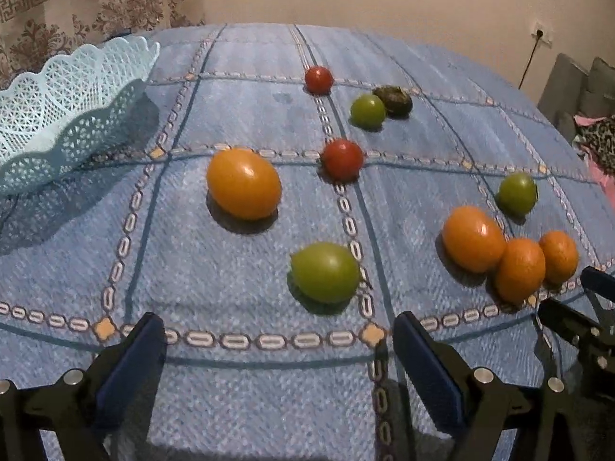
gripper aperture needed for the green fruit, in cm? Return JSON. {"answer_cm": 3.2}
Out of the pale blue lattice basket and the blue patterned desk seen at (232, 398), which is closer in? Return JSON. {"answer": "blue patterned desk"}
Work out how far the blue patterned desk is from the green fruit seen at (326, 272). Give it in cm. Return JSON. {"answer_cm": 6.6}
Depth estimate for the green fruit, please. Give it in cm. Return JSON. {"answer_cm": 12.1}
